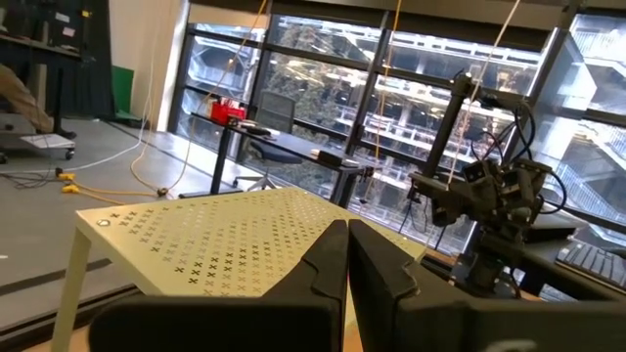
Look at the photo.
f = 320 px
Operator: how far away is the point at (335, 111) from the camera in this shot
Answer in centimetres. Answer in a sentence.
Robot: Seen from the camera, the point at (335, 111) lies at a depth of 366.9 centimetres.
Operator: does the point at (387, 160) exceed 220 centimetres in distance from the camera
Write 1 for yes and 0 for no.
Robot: 1
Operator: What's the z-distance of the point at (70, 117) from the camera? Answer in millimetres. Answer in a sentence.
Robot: The z-distance from the camera to the point at (70, 117) is 3740 millimetres.
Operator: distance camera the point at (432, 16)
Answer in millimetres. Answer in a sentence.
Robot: The point at (432, 16) has a depth from the camera of 3131 millimetres.
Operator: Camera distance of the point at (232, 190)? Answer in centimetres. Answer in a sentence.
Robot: Along the camera's viewing axis, the point at (232, 190) is 335.5 centimetres out.
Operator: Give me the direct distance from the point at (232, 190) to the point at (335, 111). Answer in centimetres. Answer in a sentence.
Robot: As the crow flies, the point at (232, 190) to the point at (335, 111) is 145.6 centimetres.
